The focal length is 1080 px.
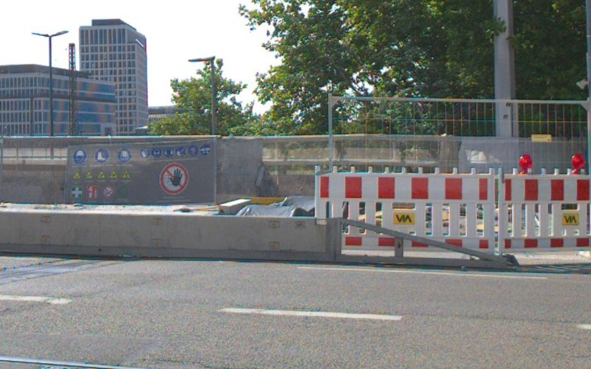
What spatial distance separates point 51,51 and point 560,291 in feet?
136

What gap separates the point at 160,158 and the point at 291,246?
34.4 feet

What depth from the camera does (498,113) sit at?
73.9 feet

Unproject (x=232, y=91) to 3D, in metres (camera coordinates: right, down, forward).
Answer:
(-4.00, -5.67, 69.04)

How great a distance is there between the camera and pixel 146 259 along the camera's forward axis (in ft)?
43.3

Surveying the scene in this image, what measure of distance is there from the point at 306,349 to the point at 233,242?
19.4ft

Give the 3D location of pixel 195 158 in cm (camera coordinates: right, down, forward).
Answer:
(-215, -52, 2325)

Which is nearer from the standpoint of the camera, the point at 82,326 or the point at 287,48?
the point at 82,326

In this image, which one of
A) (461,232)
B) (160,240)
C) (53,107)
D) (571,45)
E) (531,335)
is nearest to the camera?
(531,335)

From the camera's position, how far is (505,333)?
8246 millimetres

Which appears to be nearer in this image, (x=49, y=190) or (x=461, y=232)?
(x=461, y=232)

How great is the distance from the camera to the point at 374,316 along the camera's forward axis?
8.91 m

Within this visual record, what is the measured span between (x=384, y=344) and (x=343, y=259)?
546 centimetres

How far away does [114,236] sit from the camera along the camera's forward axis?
13691 mm

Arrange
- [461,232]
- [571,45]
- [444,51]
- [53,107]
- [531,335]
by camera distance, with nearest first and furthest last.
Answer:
[531,335], [461,232], [571,45], [444,51], [53,107]

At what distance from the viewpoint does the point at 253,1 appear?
28289 millimetres

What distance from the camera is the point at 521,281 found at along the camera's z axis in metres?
11.5

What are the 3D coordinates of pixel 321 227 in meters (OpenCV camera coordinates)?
(0.30, 0.50, 13.30)

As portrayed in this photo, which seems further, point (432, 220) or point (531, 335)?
point (432, 220)

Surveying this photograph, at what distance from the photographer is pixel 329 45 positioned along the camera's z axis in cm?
2667

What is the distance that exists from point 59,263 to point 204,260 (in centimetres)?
173

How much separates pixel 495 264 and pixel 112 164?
12342mm

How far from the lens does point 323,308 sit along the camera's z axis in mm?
9418
